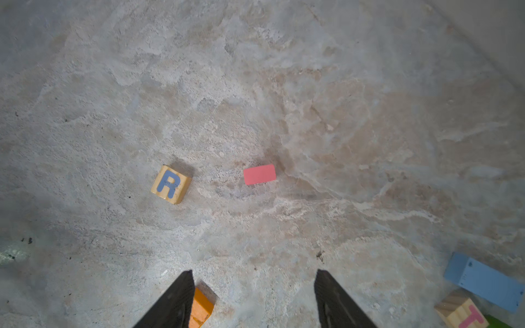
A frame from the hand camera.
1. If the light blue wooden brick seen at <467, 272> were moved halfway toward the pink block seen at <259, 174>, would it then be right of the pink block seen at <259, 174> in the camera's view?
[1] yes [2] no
1
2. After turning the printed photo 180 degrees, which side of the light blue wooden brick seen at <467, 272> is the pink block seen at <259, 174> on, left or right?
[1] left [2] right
2
